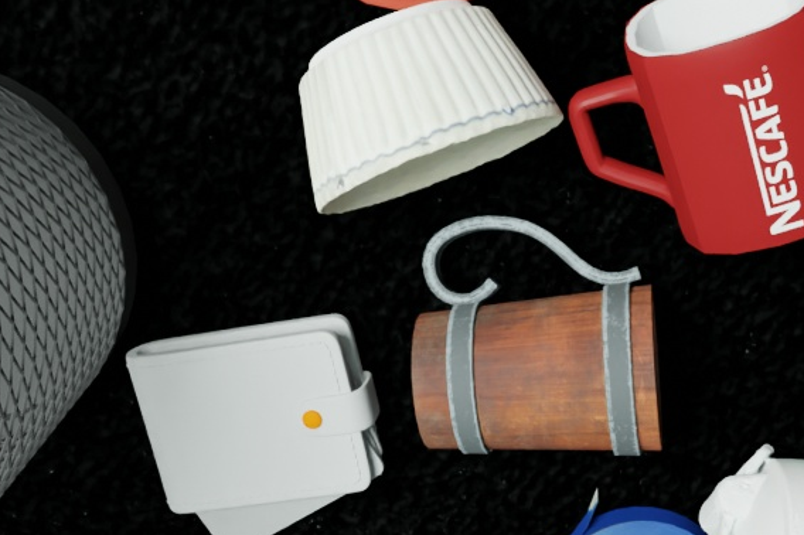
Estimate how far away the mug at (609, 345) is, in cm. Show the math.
Endpoints: (486, 216), (486, 454)
Real size ≈ 11.4 cm
Size in the image = 454 − 216 = 238 px
Focal length ≈ 1300 px
Distance = focal length × real size ÷ size in the image = 1300 × 11.4 ÷ 238 = 62.3 cm
